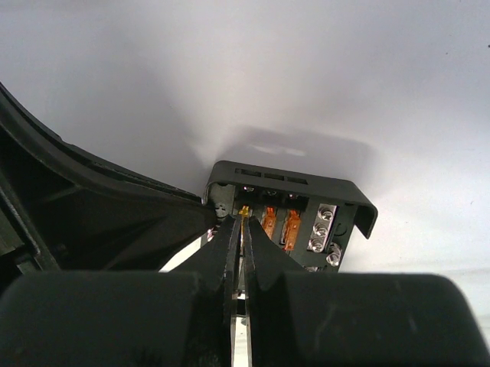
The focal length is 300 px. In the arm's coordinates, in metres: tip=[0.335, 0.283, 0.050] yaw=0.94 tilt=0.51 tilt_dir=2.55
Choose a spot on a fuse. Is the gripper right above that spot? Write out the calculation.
Fuse: pixel (269, 219)
Going straight down, the gripper lands at: (236, 214)
Gap right in the picture ≈ 0.017 m
Gap up in the picture ≈ -0.001 m
Picture right, in the arm's axes = (cos(yaw), sin(yaw)) = (cos(0.94), sin(0.94)) = (0.590, 0.808)
Picture up, in the arm's axes = (-sin(yaw), cos(yaw)) = (-0.808, 0.590)
Move = gap right × picture right + gap up × picture up = 0.017 × (0.590, 0.808) + (-0.001) × (-0.808, 0.590) = (0.011, 0.013) m
Target = tip + move = (0.335, 0.283) + (0.011, 0.013) = (0.346, 0.296) m
Distance to move = √(0.011² + 0.013²) = 0.017 m
Lined up (within 0.02 m)? 0.017 < 0.02, so yes
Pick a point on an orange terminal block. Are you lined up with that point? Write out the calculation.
Orange terminal block: pixel (293, 222)
Going straight down, the gripper lands at: (236, 214)
Gap right in the picture ≈ 0.029 m
Gap up in the picture ≈ -0.002 m
Picture right, in the arm's axes = (cos(yaw), sin(yaw)) = (cos(0.94), sin(0.94)) = (0.590, 0.808)
Picture up, in the arm's axes = (-sin(yaw), cos(yaw)) = (-0.808, 0.590)
Move = gap right × picture right + gap up × picture up = 0.029 × (0.590, 0.808) + (-0.002) × (-0.808, 0.590) = (0.019, 0.022) m
Target = tip + move = (0.335, 0.283) + (0.019, 0.022) = (0.354, 0.305) m
Distance to move = √(0.019² + 0.022²) = 0.029 m
Lined up (within 0.02 m)? 0.029 ≥ 0.02, so no
